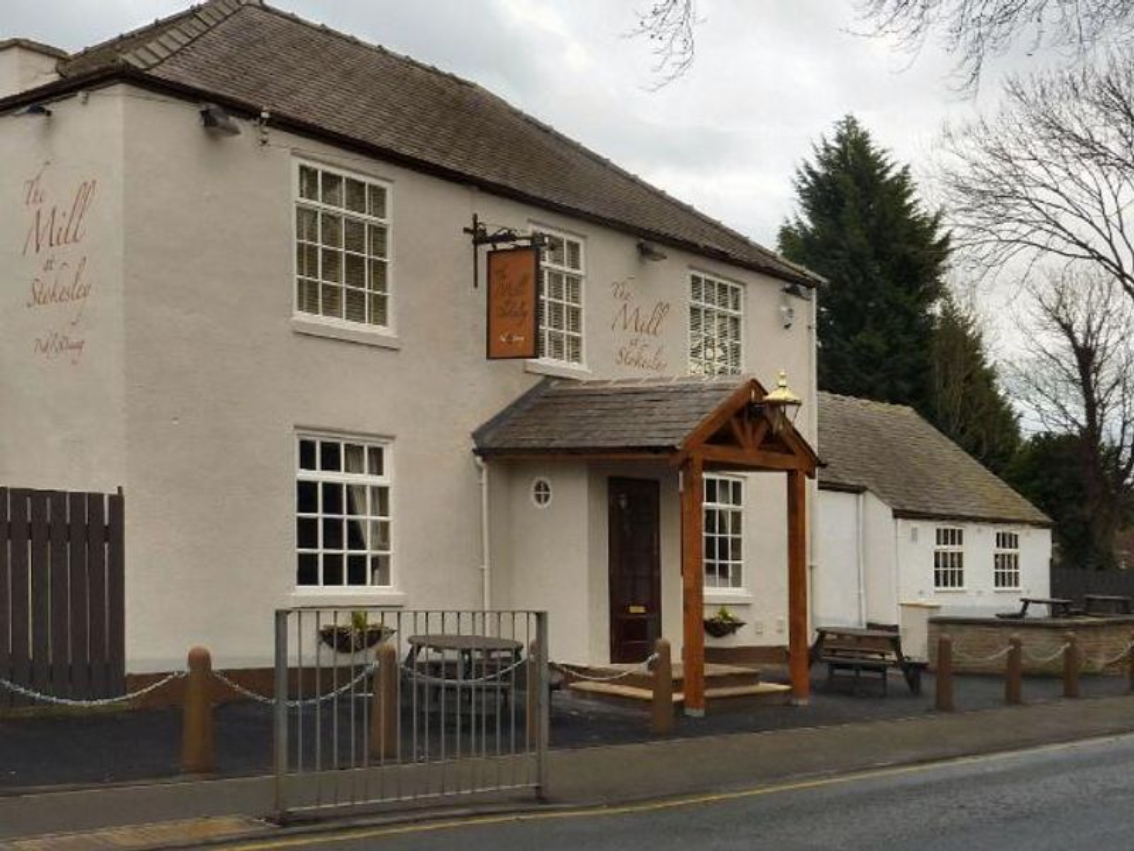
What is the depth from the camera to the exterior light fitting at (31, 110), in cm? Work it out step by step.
Edges: (15, 112), (52, 115)
Actual size across the view ≈ 37.0 cm
Size in the image = √((52 - 15)² + (115 - 112)²) = 37 px
Focal length ≈ 1480 px
Depth = focal length · actual size / size in the image = 1480 · 37.0 / 37 = 1480.0 cm
